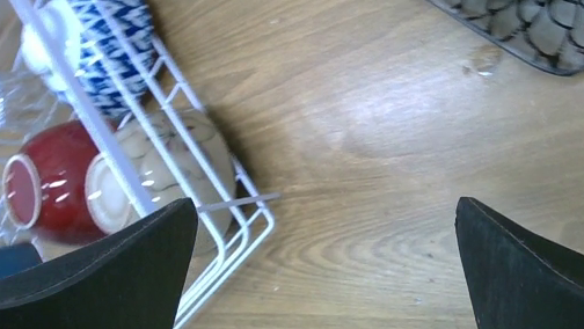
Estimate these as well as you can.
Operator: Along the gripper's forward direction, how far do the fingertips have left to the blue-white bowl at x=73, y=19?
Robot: 205 millimeters in the pointing direction.
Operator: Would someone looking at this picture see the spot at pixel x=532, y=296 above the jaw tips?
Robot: No.
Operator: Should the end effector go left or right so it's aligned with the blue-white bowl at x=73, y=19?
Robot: Should be left.
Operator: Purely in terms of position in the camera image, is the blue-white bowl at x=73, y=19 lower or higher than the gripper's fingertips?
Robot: In the camera image, the blue-white bowl at x=73, y=19 appears higher than the gripper's fingertips.
